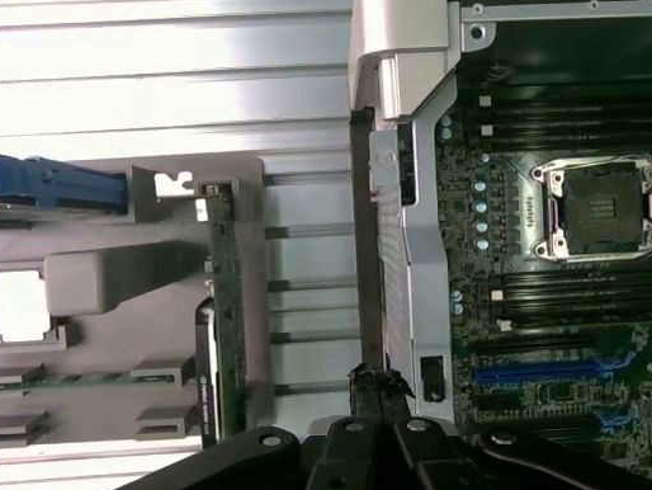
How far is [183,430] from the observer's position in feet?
1.168

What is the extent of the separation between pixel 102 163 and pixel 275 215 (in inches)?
5.20

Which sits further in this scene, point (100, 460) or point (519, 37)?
point (100, 460)

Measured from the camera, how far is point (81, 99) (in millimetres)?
378

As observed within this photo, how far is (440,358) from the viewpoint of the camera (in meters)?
0.210

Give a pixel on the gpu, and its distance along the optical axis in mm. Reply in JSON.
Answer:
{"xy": [212, 319], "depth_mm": 300}

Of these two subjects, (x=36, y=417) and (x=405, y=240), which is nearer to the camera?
(x=405, y=240)

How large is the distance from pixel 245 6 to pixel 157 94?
0.302 ft

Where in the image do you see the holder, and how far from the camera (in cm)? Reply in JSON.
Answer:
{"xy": [103, 295], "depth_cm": 23.7}

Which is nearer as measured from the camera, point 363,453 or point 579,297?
point 363,453

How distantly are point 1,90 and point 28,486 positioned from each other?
0.983 ft

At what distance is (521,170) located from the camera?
0.350m

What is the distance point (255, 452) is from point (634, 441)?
14.66 inches

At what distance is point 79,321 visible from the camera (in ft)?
1.241

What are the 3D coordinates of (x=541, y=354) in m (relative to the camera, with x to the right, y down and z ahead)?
(0.157, 0.080, 0.355)

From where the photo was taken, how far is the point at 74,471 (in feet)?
1.284

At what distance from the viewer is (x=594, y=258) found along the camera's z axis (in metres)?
0.351

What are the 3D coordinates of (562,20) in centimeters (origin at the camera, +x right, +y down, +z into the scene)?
(10.1, -9.6, 20.5)

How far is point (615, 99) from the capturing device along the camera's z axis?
0.344 m
